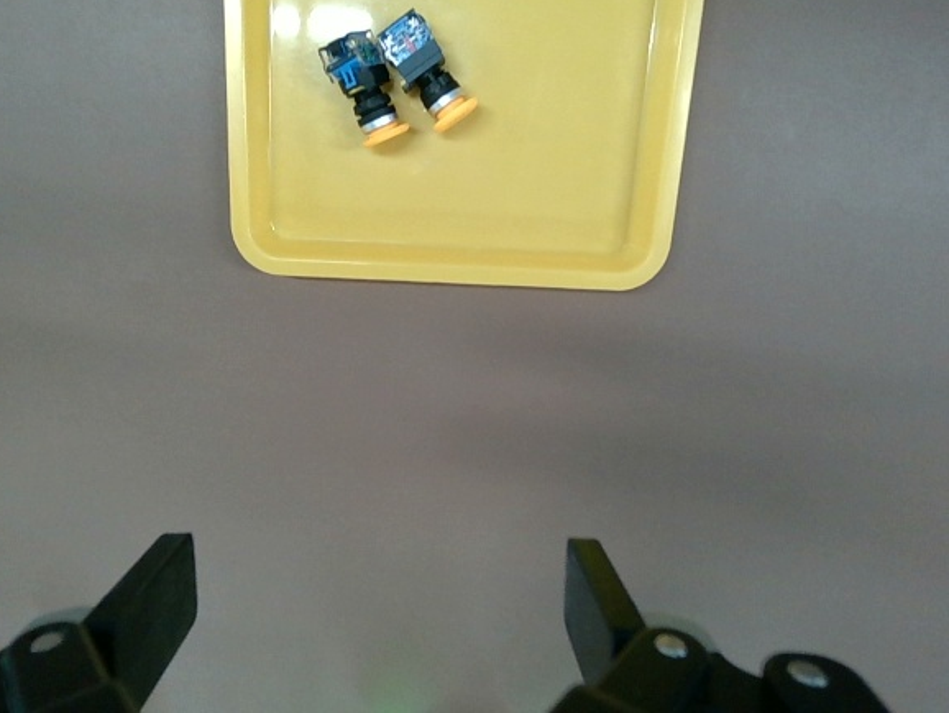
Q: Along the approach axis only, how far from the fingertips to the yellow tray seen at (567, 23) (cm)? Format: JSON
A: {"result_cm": 33.4}
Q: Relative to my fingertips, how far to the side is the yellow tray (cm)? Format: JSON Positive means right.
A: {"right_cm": 11.7}
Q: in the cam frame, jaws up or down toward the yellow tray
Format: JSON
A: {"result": "up"}
